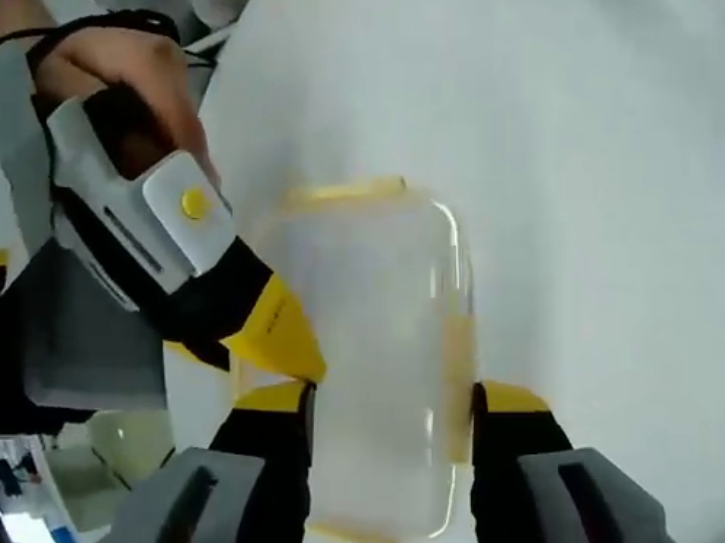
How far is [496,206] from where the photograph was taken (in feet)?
0.605

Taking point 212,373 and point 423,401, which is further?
point 212,373

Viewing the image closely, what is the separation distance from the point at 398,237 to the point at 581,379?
156mm

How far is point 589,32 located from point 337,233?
12.29 inches

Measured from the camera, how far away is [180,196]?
0.070 meters

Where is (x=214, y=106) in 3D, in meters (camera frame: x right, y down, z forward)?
(-0.182, -0.193, 0.301)

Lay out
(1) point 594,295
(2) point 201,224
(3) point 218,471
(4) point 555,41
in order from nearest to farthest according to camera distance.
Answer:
1. (3) point 218,471
2. (2) point 201,224
3. (1) point 594,295
4. (4) point 555,41

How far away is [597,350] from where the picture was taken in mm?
150

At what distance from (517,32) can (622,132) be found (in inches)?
5.23

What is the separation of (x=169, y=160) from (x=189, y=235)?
2.1 centimetres

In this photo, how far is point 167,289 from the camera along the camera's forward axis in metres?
0.080

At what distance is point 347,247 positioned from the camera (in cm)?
21.4

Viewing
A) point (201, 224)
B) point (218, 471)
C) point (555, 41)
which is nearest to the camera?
point (218, 471)

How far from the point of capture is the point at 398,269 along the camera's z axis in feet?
0.657

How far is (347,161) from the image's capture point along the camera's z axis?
22.4 centimetres

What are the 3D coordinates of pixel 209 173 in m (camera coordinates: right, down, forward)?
(-0.047, -0.029, 0.083)

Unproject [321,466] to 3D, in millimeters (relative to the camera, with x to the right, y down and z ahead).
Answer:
(-33, 149, 199)

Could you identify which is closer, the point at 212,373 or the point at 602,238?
the point at 602,238

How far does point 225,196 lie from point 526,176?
254 millimetres

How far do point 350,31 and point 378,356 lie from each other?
310 mm

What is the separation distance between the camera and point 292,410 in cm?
8.9

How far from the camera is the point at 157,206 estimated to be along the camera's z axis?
64 millimetres

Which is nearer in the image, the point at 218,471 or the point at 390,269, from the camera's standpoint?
the point at 218,471
